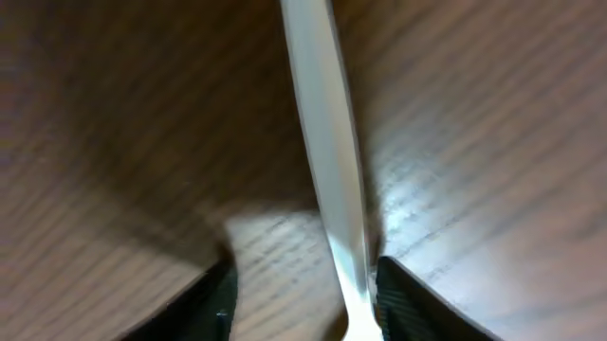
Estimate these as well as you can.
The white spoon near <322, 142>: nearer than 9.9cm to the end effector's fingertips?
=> Yes
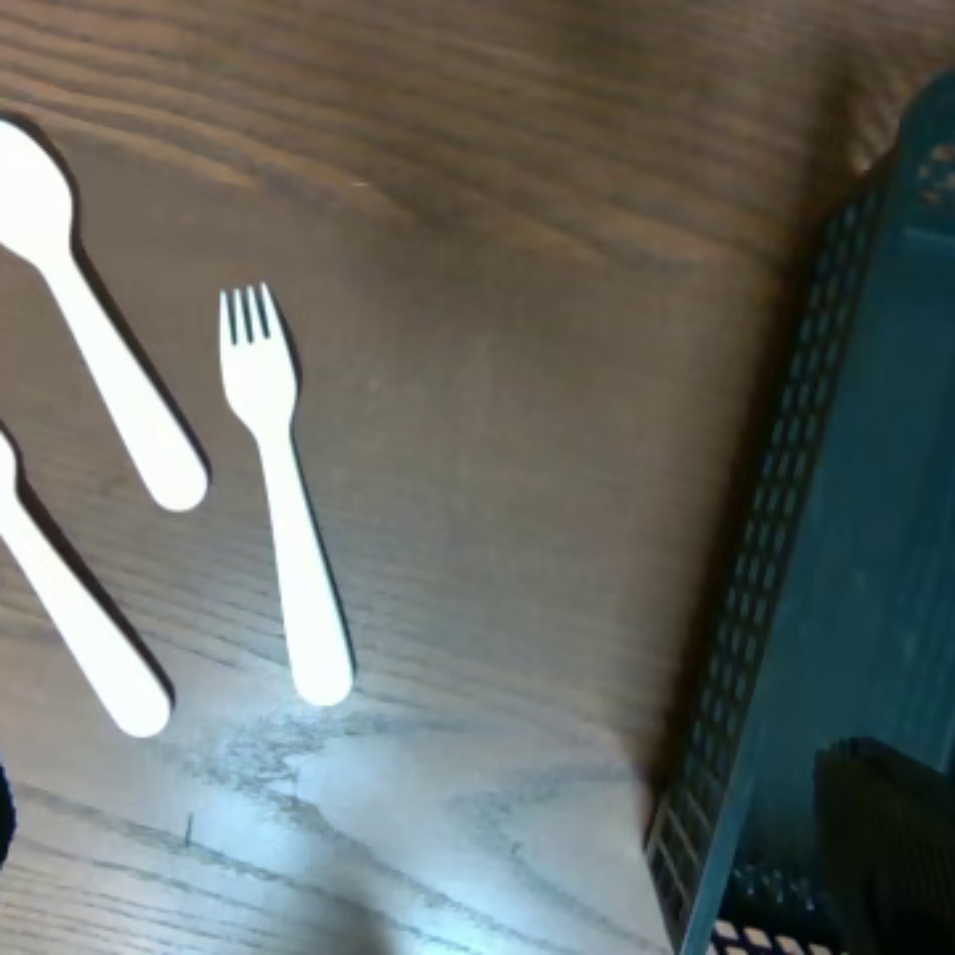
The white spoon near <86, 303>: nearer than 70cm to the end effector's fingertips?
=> Yes
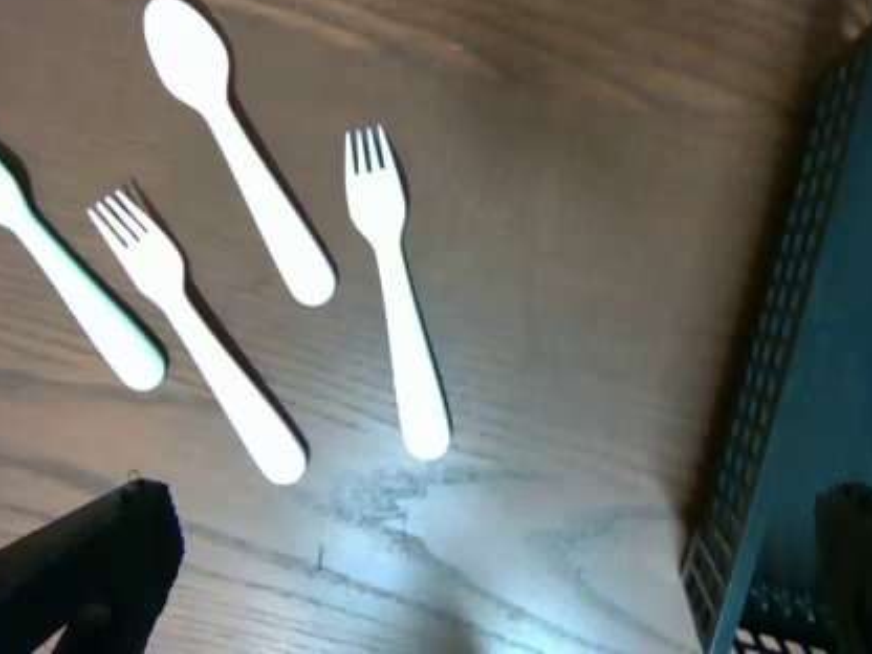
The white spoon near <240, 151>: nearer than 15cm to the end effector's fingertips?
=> No
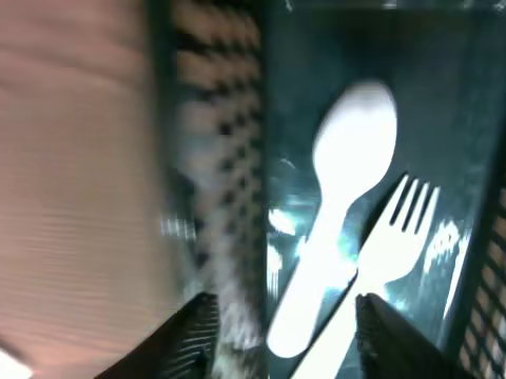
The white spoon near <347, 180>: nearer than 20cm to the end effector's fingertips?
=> Yes
